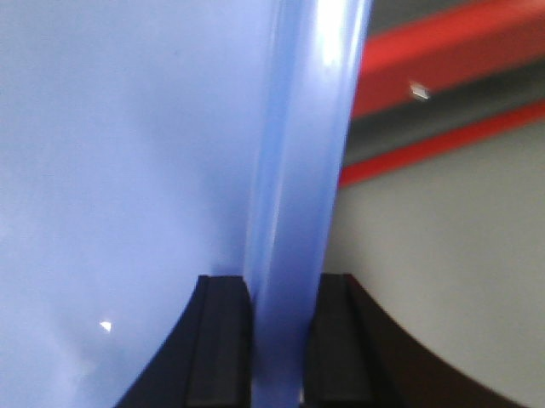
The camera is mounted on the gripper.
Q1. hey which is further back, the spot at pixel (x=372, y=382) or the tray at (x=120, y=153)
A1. The tray at (x=120, y=153) is more distant.

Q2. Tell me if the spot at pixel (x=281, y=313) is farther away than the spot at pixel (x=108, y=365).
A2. no

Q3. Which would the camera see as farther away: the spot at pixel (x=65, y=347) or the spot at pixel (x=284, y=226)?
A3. the spot at pixel (x=65, y=347)

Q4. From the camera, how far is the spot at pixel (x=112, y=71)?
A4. Around 13.2 cm.

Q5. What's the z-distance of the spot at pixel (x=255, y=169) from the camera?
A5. It's about 13.9 cm away.

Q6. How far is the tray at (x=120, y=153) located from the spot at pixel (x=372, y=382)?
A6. Looks like 10.2 cm.

